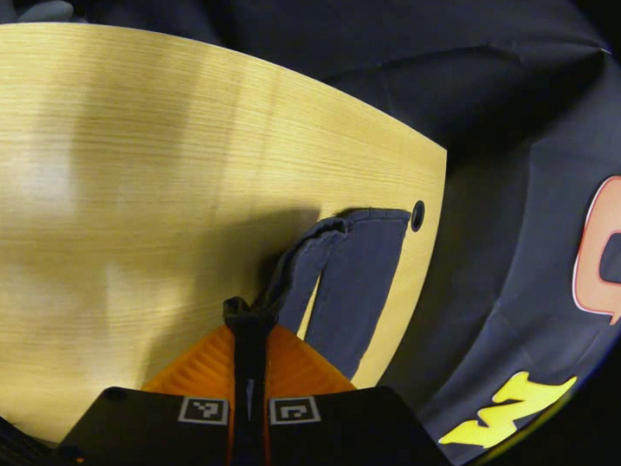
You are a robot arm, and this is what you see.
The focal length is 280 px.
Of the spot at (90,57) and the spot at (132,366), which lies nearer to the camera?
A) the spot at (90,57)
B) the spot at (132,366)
A
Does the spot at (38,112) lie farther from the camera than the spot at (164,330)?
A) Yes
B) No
B
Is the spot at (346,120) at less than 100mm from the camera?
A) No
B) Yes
A
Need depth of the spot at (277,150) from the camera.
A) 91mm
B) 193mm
B
